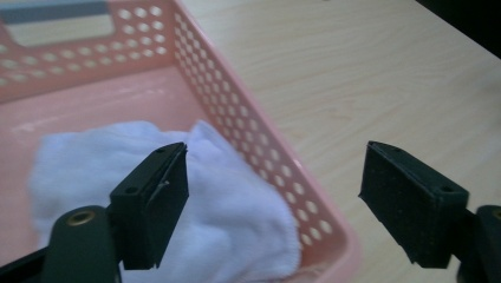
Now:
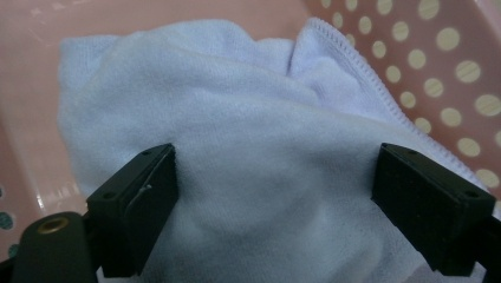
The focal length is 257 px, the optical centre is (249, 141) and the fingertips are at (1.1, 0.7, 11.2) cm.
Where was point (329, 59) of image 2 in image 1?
[206, 140]
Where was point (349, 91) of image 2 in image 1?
[217, 156]
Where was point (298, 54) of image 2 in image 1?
[189, 139]
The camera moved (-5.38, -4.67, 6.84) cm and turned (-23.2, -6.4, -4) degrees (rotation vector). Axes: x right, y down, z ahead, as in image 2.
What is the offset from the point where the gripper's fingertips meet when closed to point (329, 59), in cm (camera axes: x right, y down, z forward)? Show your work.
In image 1: (206, 140)
Lens distortion: small
With the camera's turn undone = (206, 140) rotated by (23.2, 6.4, 4) degrees = (237, 28)
Shift in x = 237 − 329 = -92 px
Pixels from centre = 237 − 249 = -12 px
Depth = (focal length × move right − pixels from centre × move ahead) ÷ shift = (257 × (-5.38) − (-12) × 6.84) ÷ (-92) = (-1382.66 − (-82.08)) ÷ (-92) = -1300.58 ÷ (-92) = 14.1 cm
Right of the camera = (x − centre x) × depth ÷ focal length = (329 − 249) × 14.1 ÷ 257 = 4.4 cm
Down from the camera = (y − centre y) × depth ÷ focal length = (59 − 141) × 14.1 ÷ 257 = -4.5 cm
Offset = (right, down, depth) − fingertips = (4.4, -4.5, 14.1) − (1.1, 0.7, 11.2) = (3.3, -5.2, 2.9) cm
Between the fingers? no
